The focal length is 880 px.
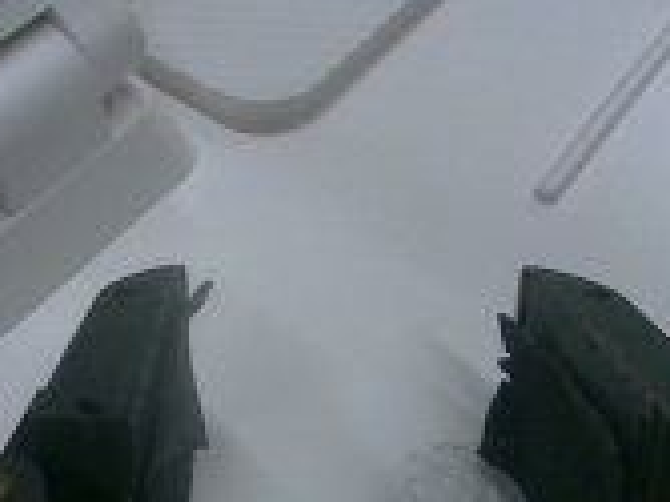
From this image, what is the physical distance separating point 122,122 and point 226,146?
21 millimetres

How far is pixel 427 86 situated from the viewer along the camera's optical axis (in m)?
0.15

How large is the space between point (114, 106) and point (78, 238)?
20mm

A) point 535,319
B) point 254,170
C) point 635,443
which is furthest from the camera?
point 254,170

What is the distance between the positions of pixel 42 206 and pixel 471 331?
61 millimetres

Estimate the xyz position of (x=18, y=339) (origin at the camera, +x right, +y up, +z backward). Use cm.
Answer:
(-4.3, -1.2, -11.6)

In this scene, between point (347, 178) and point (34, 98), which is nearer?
point (34, 98)

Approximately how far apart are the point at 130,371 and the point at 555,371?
39mm

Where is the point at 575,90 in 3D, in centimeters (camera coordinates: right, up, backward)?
(4.0, 2.7, -15.2)

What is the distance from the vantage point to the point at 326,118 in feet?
0.47

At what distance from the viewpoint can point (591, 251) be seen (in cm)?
13.1

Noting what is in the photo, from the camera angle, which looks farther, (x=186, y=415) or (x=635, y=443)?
(x=186, y=415)

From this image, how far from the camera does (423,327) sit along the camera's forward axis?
12.1cm

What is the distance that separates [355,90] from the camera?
5.87 inches

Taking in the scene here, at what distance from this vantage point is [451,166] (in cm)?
14.0

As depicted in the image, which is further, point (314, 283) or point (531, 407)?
point (314, 283)

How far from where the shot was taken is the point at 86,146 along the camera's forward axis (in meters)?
0.12

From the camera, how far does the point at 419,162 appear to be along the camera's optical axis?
5.50 inches

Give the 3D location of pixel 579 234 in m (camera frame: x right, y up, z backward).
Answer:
(0.036, 0.002, -0.133)

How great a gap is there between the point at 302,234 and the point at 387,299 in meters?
0.02

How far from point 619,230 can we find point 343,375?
1.95 inches

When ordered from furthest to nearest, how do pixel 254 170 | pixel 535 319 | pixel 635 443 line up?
pixel 254 170 > pixel 535 319 > pixel 635 443

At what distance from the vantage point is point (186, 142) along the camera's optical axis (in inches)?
5.35
